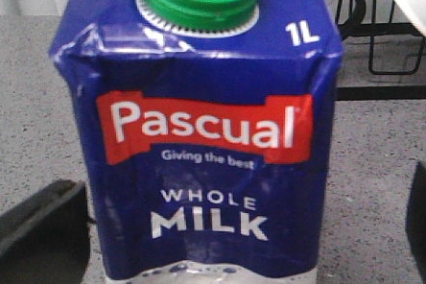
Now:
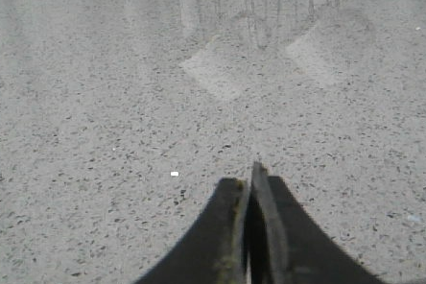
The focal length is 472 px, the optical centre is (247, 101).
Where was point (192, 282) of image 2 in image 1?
on the gripper
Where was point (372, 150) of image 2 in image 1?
out of view
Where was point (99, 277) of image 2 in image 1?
out of view
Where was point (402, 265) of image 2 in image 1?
out of view
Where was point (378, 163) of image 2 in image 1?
out of view
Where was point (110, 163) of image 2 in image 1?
out of view
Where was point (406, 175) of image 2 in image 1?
out of view
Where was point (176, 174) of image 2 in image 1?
out of view
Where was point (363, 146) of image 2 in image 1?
out of view
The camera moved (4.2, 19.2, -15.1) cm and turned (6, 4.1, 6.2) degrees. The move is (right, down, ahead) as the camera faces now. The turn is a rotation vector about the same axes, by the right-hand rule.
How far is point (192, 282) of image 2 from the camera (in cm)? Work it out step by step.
In image 1: it moves with the camera, so can't triangulate
Estimated depth ≈ 6.8 cm
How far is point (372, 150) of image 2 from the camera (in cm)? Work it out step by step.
In image 1: out of view, so can't triangulate
Estimated depth ≈ 24.8 cm
